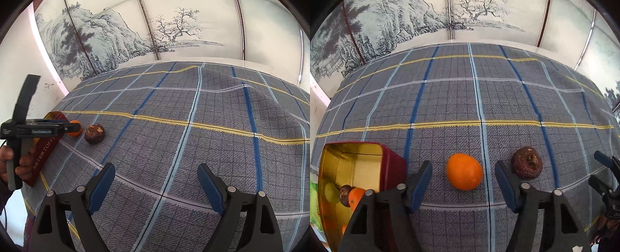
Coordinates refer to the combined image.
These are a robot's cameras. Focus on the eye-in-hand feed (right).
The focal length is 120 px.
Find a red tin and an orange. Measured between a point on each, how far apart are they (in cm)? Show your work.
Red tin: pixel (391, 164), depth ≈ 10.4 cm
Orange: pixel (464, 171), depth ≈ 10.7 cm
Offset in the image plane ≈ 7.5 cm
Depth offset = 10.7 - 10.4 = 0.3 cm
Total distance = √(offset in the image plane² + depth offset²) = √(7.5² + 0.3²) = 7.5 cm
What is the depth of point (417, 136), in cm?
16.0
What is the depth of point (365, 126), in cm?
17.1
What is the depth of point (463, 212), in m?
0.11
